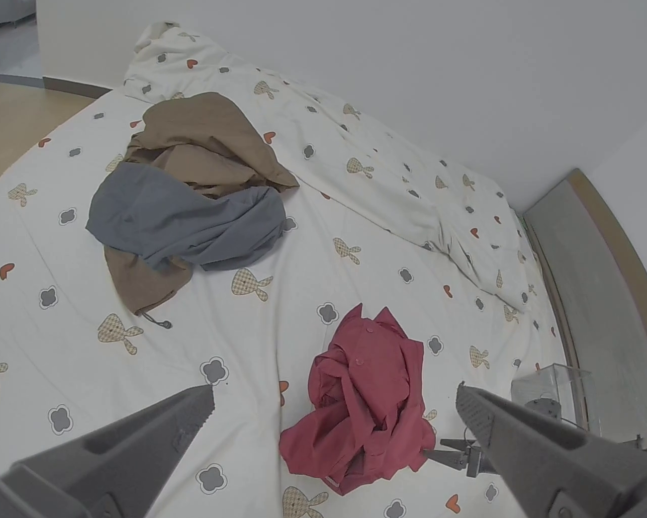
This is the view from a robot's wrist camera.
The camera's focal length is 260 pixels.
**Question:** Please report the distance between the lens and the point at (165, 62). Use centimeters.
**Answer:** 68.7

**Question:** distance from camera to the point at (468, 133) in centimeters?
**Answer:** 97.8

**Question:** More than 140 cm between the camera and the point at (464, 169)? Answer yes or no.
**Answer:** No.

